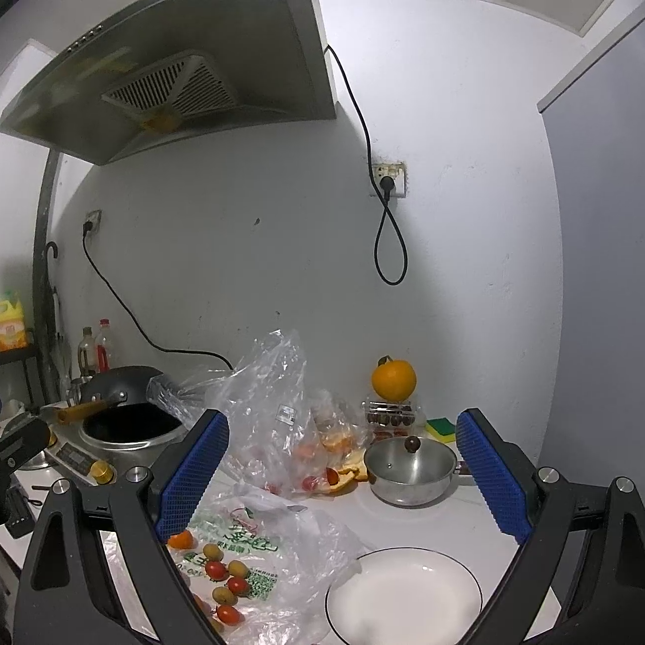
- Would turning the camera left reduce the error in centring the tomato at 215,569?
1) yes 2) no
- 1
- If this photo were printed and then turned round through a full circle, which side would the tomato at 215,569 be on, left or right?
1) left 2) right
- 1
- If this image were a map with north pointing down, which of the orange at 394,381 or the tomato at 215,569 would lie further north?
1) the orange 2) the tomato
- 2
